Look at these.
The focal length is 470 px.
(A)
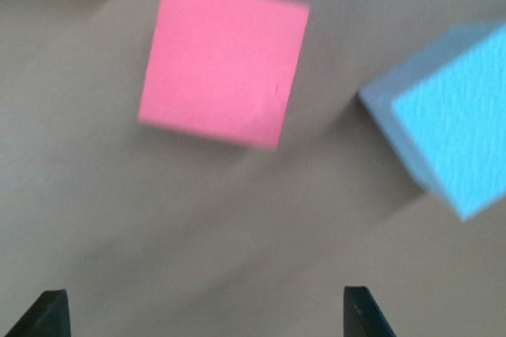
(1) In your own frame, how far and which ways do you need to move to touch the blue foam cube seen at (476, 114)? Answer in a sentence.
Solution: The fingertips need to go 10.7 centimeters right, 6.1 centimeters up and 3.0 centimeters forward.
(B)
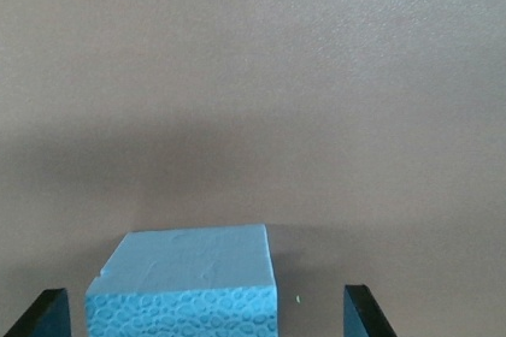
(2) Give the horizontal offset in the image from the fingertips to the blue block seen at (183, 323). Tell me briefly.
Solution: Best guess: 0.6 centimeters left.
